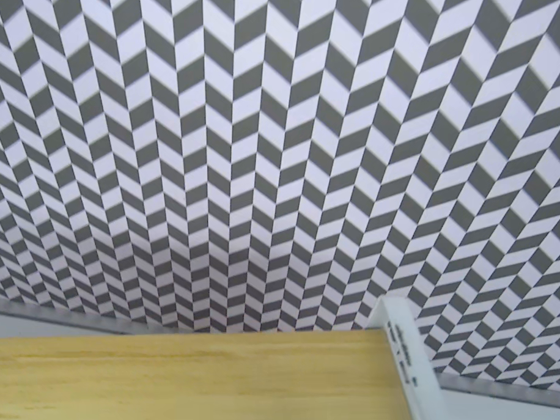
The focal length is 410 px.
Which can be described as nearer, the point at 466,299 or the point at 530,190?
the point at 530,190

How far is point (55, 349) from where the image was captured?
6.92 inches

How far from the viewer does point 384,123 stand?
37.7 centimetres

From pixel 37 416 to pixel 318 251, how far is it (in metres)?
0.350

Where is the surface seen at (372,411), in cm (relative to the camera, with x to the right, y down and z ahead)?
(4.1, 8.6, 18.4)

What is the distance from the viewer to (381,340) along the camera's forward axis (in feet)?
0.700

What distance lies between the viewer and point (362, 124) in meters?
0.378

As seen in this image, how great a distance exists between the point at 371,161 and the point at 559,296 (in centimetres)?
26.7

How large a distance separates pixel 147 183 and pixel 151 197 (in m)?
0.018

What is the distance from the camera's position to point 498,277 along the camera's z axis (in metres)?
0.475

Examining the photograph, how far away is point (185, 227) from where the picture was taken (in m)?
0.457

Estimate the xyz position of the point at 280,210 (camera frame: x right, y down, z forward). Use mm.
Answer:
(-1, 4, 438)

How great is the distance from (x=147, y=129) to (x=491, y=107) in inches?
11.30

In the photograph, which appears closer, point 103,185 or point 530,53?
point 530,53

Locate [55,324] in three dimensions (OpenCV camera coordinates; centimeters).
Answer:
(-33.0, 15.7, 54.5)

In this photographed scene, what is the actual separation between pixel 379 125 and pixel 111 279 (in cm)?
36.9

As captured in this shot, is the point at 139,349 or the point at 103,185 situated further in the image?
the point at 103,185

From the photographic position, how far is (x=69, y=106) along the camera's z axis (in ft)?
1.225

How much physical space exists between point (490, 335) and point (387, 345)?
0.389 metres

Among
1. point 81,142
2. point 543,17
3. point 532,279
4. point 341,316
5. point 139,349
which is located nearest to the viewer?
point 139,349

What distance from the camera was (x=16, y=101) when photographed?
1.222ft

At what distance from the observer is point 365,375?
19.7 cm

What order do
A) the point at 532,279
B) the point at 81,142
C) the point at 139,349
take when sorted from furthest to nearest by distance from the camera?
the point at 532,279 > the point at 81,142 > the point at 139,349
